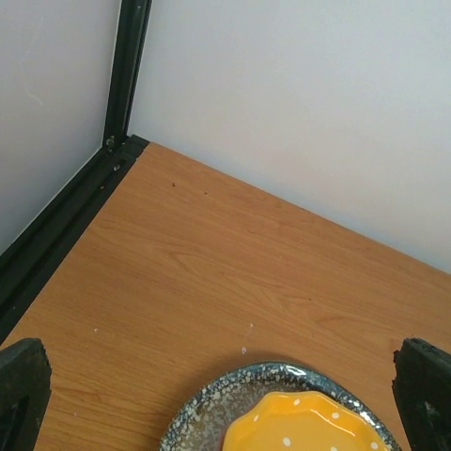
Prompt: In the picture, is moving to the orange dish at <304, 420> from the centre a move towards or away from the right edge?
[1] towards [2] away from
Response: 1

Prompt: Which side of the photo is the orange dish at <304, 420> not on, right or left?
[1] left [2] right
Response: 1

